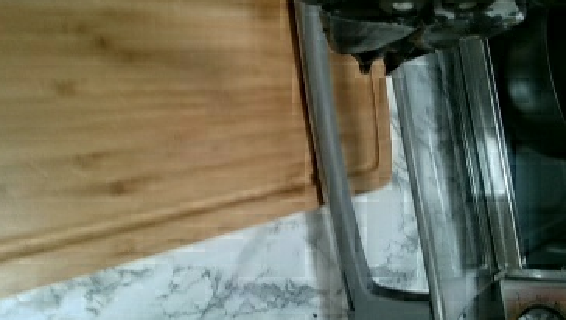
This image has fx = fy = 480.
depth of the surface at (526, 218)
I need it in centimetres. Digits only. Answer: 44.3
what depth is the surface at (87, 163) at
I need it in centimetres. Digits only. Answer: 22.8
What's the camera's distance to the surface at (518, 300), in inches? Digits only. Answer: 15.9
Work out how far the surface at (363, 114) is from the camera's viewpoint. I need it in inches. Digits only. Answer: 13.9
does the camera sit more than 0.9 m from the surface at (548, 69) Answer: nope
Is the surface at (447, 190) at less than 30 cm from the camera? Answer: nope
